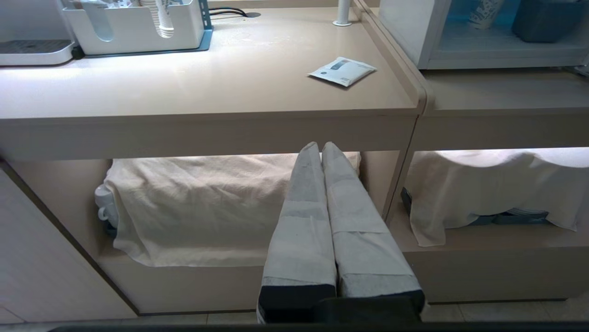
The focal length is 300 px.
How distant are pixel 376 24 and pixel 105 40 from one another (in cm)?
69.8

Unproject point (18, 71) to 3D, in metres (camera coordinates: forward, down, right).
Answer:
(0.687, -0.228, -0.630)

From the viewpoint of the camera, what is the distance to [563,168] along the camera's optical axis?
2.638 feet

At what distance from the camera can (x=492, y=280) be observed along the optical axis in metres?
1.040

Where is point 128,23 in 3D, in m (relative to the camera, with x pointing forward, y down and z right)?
(0.701, -0.345, -0.388)

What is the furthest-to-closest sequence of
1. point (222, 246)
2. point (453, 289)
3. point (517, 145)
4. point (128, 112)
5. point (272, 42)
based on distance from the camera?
point (453, 289) > point (222, 246) > point (272, 42) > point (517, 145) > point (128, 112)

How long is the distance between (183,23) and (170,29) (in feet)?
0.115

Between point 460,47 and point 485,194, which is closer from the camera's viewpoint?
point 460,47

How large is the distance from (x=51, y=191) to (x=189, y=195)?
1.047ft

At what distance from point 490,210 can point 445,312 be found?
49.2cm

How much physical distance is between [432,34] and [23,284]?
1.337 metres

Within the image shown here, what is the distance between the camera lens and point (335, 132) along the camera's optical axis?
574mm

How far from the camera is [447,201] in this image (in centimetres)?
87.1

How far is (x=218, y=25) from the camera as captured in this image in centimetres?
90.4

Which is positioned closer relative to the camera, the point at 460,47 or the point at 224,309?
the point at 460,47

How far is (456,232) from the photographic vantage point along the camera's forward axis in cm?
94.2

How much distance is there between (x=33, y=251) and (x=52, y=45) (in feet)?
1.817

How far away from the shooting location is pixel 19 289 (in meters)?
0.974

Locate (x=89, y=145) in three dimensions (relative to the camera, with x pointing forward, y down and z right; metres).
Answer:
(0.583, -0.051, -0.398)

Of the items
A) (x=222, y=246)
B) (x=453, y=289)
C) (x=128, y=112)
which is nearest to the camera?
(x=128, y=112)

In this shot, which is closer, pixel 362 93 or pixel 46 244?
pixel 362 93

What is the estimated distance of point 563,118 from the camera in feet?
1.862

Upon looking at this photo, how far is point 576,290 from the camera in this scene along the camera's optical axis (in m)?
1.115
